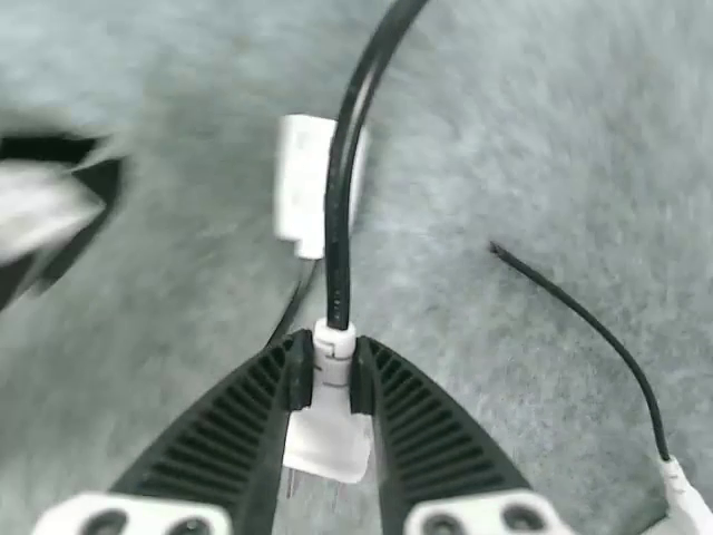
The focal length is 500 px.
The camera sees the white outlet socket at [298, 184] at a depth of 7.8 inches.
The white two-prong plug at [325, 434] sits 5.0 inches from the camera.
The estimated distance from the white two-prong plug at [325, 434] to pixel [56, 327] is 5.9 inches.
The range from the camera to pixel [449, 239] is 8.7 inches.
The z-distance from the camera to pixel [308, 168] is 7.7 inches.
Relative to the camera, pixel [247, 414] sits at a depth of 3.9 inches.
